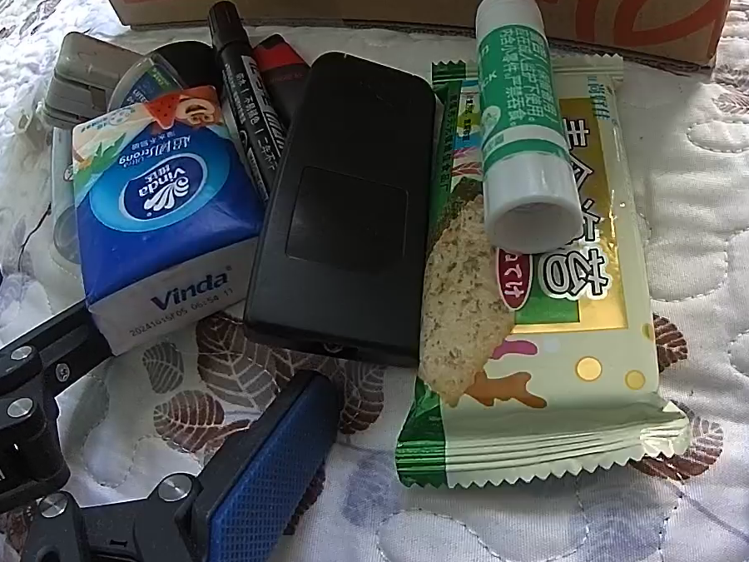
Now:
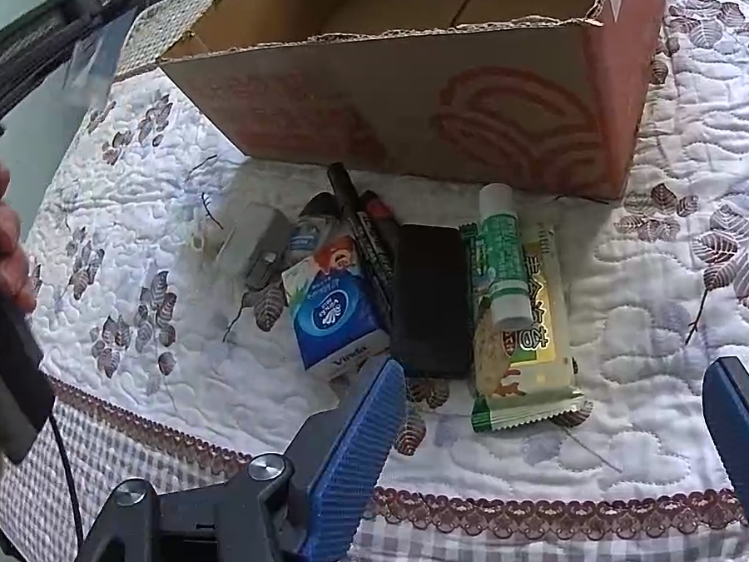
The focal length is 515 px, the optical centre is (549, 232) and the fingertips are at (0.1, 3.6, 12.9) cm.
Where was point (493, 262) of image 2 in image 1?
[495, 97]
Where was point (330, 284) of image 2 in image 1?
[171, 144]
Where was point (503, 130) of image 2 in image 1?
out of view
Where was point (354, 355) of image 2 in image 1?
[198, 290]
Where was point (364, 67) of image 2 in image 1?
out of view
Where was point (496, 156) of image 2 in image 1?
out of view
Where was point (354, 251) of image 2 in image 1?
[225, 106]
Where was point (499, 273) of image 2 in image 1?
[509, 113]
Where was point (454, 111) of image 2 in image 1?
out of view
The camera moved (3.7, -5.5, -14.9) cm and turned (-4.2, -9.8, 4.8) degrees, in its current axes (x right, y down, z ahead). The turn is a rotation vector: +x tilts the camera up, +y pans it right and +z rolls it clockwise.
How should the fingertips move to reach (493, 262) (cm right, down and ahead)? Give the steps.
Same point in image 1: (495, 97)
Lens distortion: small
Without the rotation = (495, 97) rotated by (4.2, 9.8, -4.8) degrees = (570, 58)
Parallax in y = 58 - 262 = -204 px
Pixels from centre = 58 - 232 = -174 px
Depth = (focal length * move down - pixels from centre * move ahead) / parallax = (515 * (-5.5) - (-174) * (-14.9)) / (-204) = (-2832.5 - 2592.6) / (-204) = -5425.1 / (-204) = 26.6 cm
Right of the camera = (x - centre x) * depth / focal length = (493 - 549) * 26.6 / 515 = -2.9 cm
Down from the camera = (y - centre y) * depth / focal length = (262 - 232) * 26.6 / 515 = 1.5 cm
Offset = (right, down, depth) - fingertips = (-2.9, 1.5, 26.6) - (0.1, 3.6, 12.9) = (-3.0, -2.1, 13.7) cm
Between the fingers? no
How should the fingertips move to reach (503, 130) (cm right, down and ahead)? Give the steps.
Same point in image 1: out of view, so can't triangulate
Depth ~ 26.4 cm
Right of the camera ~ -2.4 cm
Down from the camera ~ -5.4 cm
Offset = (right, down, depth) - fingertips = (-2.4, -5.4, 26.4) - (0.1, 3.6, 12.9) = (-2.5, -9.0, 13.5) cm
Between the fingers? no
